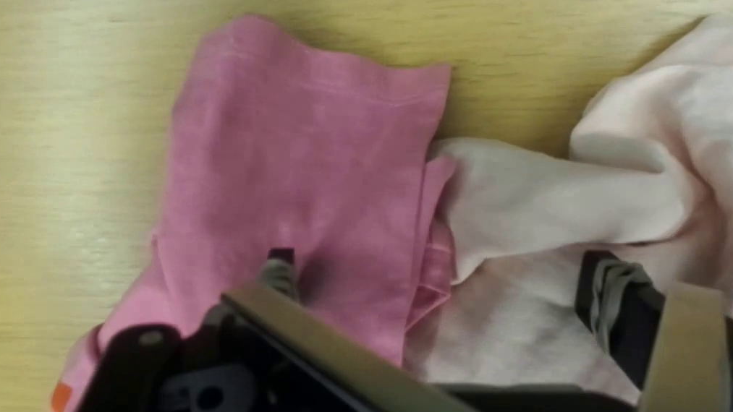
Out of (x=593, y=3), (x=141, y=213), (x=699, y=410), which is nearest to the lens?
(x=699, y=410)

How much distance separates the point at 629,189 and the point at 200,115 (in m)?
0.138

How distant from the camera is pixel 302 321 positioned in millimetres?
105

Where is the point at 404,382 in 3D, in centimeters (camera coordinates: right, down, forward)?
(0.6, 2.8, 8.5)

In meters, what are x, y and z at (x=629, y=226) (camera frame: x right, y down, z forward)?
(0.082, 0.006, 0.171)

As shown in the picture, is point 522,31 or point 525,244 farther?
point 522,31

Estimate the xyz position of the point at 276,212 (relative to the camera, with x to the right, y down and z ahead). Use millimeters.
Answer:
(-32, 2, 184)

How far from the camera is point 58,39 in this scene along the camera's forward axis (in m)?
0.214

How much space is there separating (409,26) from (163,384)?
0.521 ft

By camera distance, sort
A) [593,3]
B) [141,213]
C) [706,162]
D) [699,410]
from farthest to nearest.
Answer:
[141,213], [593,3], [706,162], [699,410]

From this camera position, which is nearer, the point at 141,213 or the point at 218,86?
the point at 218,86

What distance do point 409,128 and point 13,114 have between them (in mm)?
175

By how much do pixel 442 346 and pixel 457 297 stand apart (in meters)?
0.018

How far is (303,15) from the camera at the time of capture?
0.672ft

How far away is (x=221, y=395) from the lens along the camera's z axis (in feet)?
0.357

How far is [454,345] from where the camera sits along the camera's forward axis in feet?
0.615

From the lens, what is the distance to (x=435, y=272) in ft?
0.600

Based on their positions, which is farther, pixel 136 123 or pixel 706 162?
pixel 136 123

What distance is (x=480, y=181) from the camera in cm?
18.4

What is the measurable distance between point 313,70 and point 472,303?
0.100m

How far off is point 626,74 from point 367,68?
0.323 feet

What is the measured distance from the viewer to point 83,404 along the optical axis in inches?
3.20

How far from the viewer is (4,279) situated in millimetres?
251
